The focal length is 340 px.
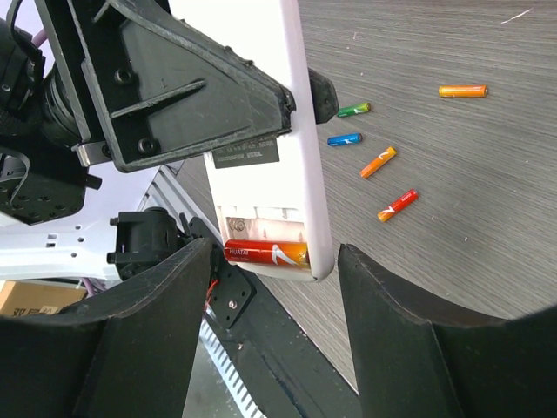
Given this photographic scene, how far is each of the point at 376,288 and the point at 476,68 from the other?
32.1 centimetres

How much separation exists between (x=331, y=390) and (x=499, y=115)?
299 millimetres

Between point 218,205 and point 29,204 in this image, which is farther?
point 29,204

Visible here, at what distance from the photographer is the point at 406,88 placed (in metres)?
0.37

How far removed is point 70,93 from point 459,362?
161mm

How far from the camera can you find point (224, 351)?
43.9 cm

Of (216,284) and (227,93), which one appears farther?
(216,284)

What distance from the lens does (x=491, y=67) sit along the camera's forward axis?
0.31 metres

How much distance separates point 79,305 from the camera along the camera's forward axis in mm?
78

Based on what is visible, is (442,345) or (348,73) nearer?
(442,345)

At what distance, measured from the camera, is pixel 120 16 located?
0.416 feet

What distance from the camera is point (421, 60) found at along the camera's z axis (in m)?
0.36

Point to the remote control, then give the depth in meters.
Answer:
(261, 187), 0.128 meters

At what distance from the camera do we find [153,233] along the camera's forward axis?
0.40 meters

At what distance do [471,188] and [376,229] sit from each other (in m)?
0.09

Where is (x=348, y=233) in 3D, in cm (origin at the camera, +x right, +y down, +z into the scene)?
(7.4, 2.7, 36.8)

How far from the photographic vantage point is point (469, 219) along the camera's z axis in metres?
0.29

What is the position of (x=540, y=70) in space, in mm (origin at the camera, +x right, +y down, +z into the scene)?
(221, -117, 285)
